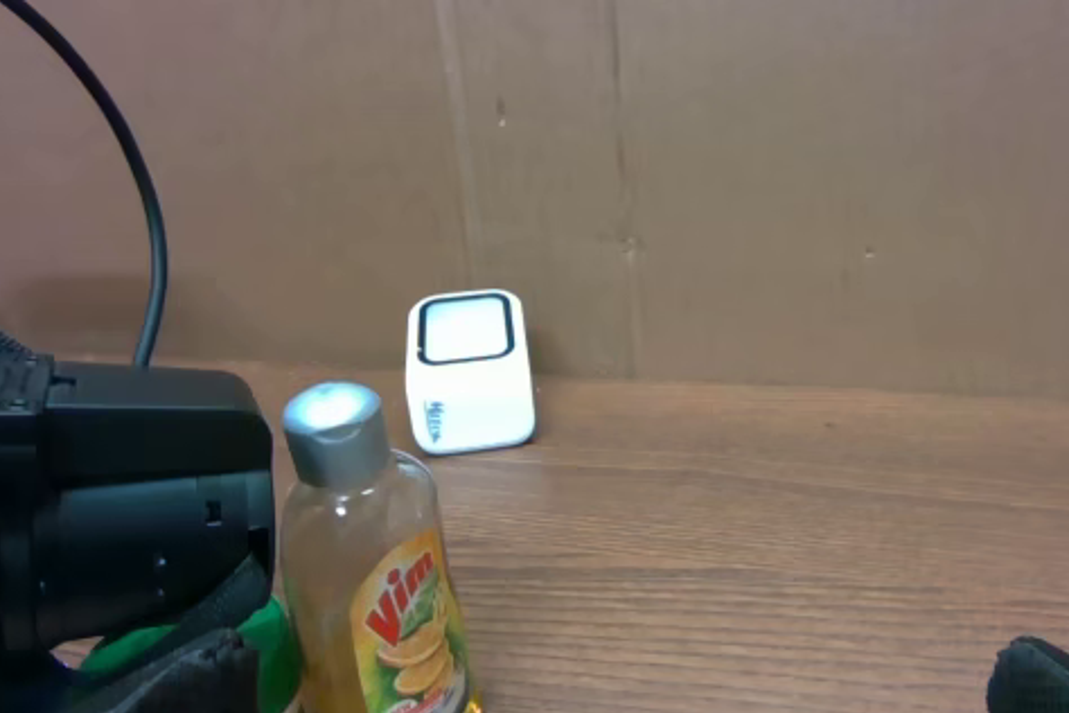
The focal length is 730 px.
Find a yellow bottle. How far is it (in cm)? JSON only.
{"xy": [361, 544], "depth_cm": 24.4}
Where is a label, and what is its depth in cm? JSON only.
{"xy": [407, 623], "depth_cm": 25.9}
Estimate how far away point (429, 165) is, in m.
0.625
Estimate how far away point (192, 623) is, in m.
0.196
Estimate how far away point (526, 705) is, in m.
0.328
